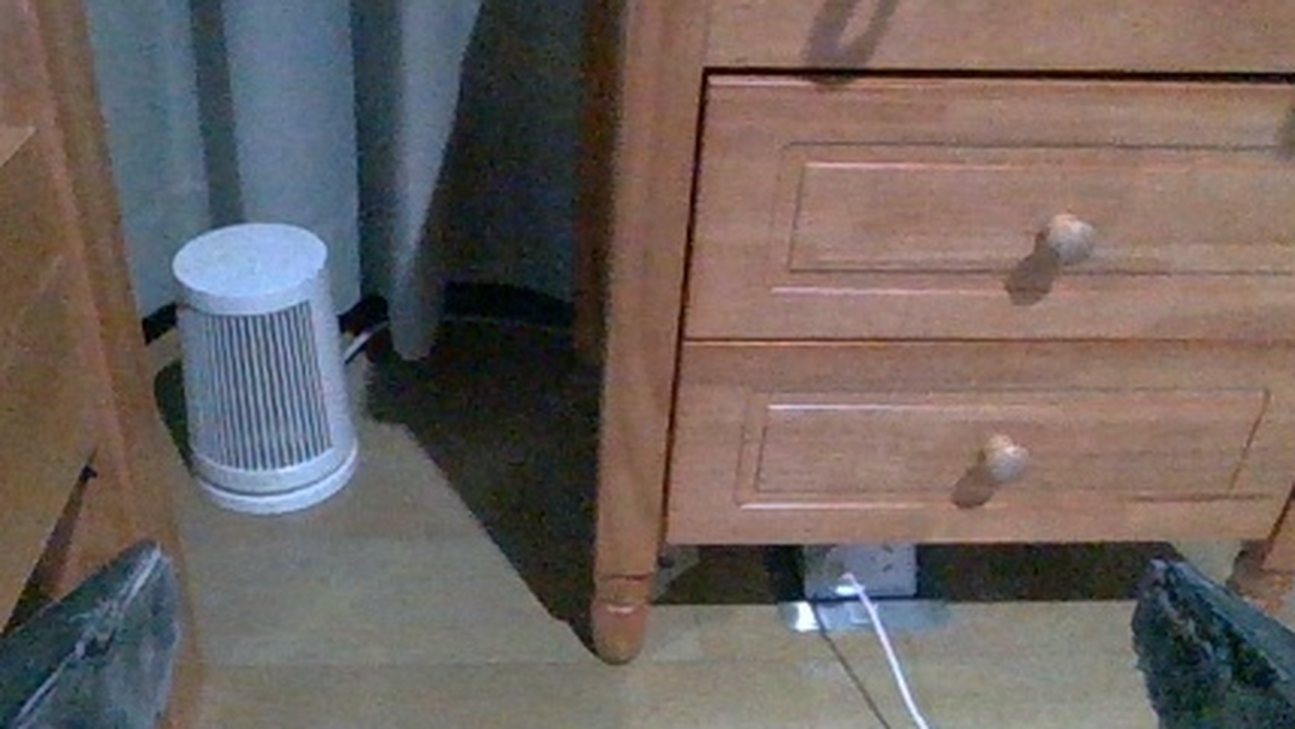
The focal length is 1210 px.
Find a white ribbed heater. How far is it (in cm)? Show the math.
Position in the image: (276, 449)
Endpoints: (238, 229), (283, 510)
Span in the image = sqrt((283 - 238)^2 + (510 - 229)^2) = 285 px
Actual span ≈ 21.3 cm
Depth = focal length * actual span / span in the image = 1210 * 21.3 / 285 = 90.4 cm
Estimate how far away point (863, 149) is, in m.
0.602
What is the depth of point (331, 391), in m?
0.908
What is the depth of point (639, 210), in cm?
61.1
